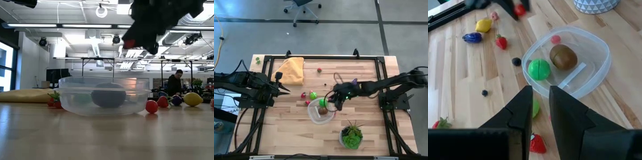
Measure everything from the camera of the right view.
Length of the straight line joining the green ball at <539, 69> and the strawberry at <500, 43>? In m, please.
0.180 metres.
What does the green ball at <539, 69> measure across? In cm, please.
5.0 centimetres.
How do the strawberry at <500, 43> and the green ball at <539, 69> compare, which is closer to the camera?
The green ball.
